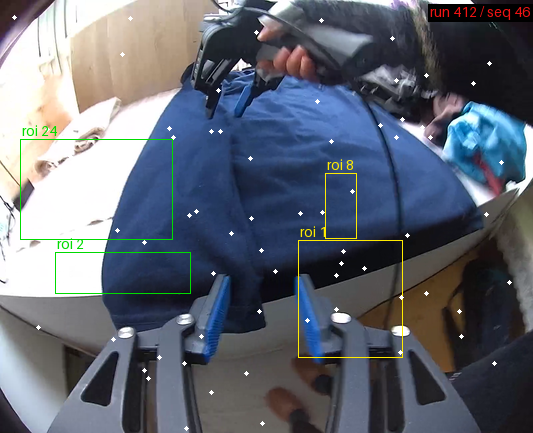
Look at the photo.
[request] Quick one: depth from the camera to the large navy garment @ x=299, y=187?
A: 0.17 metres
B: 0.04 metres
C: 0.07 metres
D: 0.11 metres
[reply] A: 0.17 metres
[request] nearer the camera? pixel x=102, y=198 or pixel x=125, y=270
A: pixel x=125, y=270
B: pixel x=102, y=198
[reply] A: pixel x=125, y=270
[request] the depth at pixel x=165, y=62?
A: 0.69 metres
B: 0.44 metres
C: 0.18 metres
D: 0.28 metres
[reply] B: 0.44 metres
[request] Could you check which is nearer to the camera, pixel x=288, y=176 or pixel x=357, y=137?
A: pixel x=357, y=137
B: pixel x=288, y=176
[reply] B: pixel x=288, y=176
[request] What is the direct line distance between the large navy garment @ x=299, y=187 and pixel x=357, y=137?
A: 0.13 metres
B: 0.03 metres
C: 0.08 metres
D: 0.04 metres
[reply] A: 0.13 metres
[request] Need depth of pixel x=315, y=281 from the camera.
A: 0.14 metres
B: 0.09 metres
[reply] A: 0.14 metres
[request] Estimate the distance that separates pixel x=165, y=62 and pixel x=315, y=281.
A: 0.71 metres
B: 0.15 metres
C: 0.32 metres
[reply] A: 0.71 metres
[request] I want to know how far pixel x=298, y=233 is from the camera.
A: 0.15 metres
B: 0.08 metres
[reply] A: 0.15 metres
